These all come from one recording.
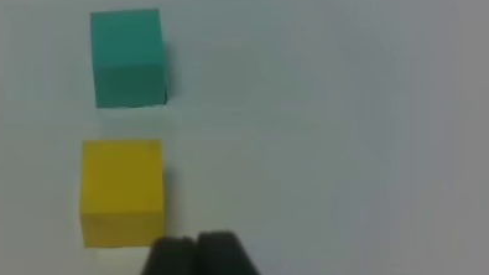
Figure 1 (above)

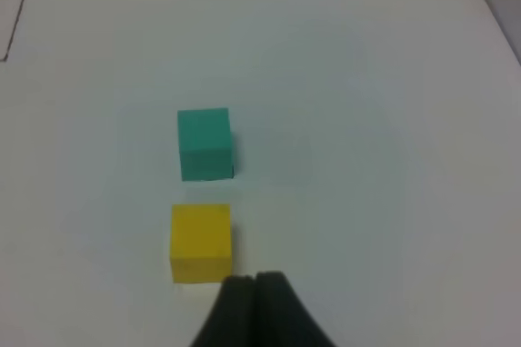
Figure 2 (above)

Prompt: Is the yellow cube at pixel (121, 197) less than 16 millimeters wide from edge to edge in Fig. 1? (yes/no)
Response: no

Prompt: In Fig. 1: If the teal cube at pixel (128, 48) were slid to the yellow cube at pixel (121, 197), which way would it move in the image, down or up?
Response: down

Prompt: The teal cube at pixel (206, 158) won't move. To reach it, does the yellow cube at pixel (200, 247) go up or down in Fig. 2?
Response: up

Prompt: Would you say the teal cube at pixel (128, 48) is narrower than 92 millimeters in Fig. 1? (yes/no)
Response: yes

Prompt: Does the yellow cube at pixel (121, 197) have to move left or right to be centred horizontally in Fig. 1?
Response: right

